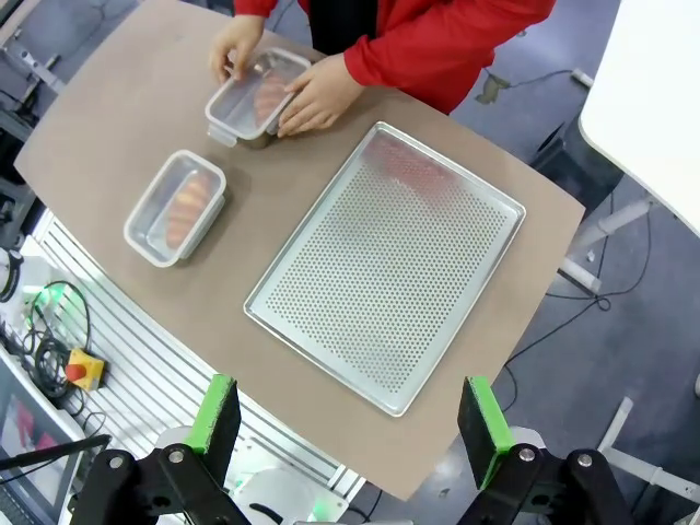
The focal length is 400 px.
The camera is 63 cm above the tabletop.
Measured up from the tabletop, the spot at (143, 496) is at 54 cm.
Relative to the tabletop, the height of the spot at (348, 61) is 13 cm.
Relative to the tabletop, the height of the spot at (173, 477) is 54 cm.
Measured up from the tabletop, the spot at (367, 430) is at 0 cm.
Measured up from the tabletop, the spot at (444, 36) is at 20 cm.
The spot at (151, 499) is 54 cm above the tabletop.
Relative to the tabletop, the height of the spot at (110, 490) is 55 cm.
